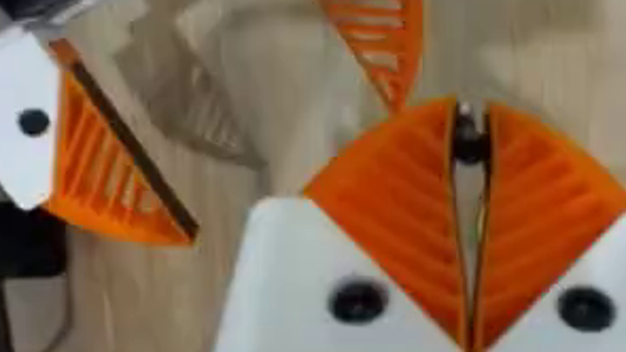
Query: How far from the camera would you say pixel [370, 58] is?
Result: about 29.8 cm
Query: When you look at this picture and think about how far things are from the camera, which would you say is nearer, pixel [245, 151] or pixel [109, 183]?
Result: pixel [109, 183]
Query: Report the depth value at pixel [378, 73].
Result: about 29.8 cm
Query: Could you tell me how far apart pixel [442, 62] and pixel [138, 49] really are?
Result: about 17.6 cm
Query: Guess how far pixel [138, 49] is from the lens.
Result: about 46.8 cm
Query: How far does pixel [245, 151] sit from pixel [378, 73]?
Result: about 19.2 cm
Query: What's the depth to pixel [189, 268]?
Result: about 49.9 cm
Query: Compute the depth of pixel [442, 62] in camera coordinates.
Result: about 45.3 cm
